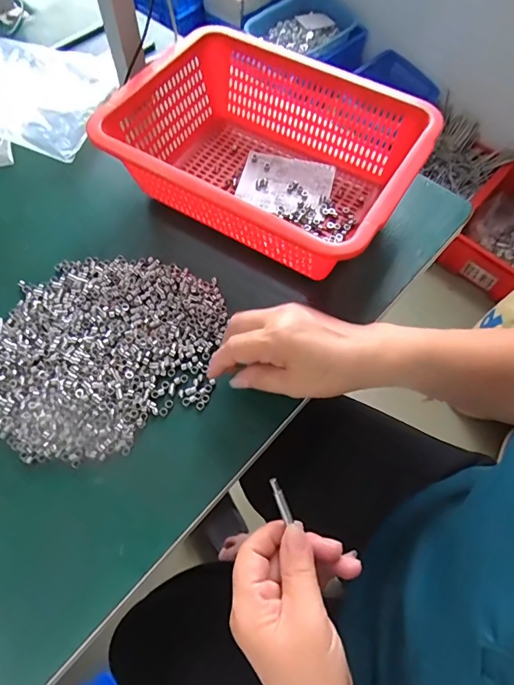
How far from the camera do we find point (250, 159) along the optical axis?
0.540 metres

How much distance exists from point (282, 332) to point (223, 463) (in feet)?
0.454

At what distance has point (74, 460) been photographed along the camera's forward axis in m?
0.373

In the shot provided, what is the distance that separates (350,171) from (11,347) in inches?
16.72

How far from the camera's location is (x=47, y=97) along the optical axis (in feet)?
1.821

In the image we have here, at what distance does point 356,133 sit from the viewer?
1.649 feet

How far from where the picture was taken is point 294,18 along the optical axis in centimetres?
162.0

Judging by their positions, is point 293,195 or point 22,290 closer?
point 22,290

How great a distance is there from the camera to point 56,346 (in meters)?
0.416

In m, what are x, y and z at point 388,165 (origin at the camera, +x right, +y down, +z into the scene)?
(0.154, -0.206, 0.505)

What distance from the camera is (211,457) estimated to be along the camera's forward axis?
0.388 m

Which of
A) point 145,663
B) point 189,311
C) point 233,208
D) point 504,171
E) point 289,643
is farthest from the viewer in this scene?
point 504,171

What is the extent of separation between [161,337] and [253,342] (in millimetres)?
123

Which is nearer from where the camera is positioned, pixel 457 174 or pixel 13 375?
pixel 13 375

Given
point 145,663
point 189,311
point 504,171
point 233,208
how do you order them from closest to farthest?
point 233,208 < point 189,311 < point 145,663 < point 504,171

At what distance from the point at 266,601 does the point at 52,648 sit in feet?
0.562

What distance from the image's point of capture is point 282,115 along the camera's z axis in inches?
21.17

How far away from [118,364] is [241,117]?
368 mm

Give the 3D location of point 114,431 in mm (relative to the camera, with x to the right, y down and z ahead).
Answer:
(-126, 79, 382)

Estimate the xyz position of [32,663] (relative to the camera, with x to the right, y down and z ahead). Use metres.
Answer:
(-0.163, 0.233, 0.314)

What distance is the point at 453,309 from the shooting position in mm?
1389

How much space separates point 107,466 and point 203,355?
0.130 meters

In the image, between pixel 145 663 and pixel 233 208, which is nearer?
pixel 233 208
